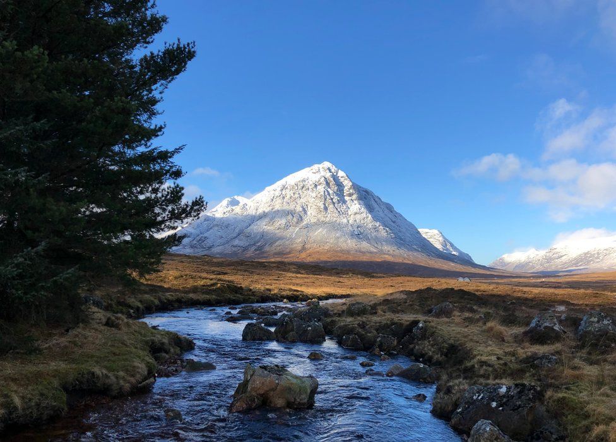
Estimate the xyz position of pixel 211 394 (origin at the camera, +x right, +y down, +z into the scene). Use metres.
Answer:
(-4.01, 7.24, 15.34)

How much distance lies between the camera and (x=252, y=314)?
42.0 metres

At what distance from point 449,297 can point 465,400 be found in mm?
29756

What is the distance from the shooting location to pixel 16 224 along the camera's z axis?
1227cm

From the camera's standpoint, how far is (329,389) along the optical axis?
16.7m

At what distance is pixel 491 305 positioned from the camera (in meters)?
36.6

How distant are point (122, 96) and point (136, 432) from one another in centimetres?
1201

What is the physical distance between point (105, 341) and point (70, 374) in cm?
419

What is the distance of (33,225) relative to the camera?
1183 cm

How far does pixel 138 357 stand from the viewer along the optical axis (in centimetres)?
1727

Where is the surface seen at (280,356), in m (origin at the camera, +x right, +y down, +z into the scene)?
(-1.70, 8.37, 22.77)

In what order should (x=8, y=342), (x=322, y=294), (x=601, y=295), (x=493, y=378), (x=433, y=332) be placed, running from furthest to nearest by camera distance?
1. (x=322, y=294)
2. (x=601, y=295)
3. (x=433, y=332)
4. (x=493, y=378)
5. (x=8, y=342)

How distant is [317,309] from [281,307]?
12665mm

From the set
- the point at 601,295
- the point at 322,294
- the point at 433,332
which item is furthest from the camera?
the point at 322,294

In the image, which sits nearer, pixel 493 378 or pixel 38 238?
pixel 38 238

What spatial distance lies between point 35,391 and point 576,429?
650 inches

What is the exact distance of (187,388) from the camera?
16.0m

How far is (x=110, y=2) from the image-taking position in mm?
15383

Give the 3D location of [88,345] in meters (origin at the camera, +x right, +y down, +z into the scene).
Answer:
(-9.55, 5.41, 15.98)

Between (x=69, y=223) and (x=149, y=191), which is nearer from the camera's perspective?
(x=69, y=223)

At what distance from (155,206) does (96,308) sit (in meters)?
11.4

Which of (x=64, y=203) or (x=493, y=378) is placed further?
(x=493, y=378)

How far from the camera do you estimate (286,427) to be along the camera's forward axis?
12.5 meters
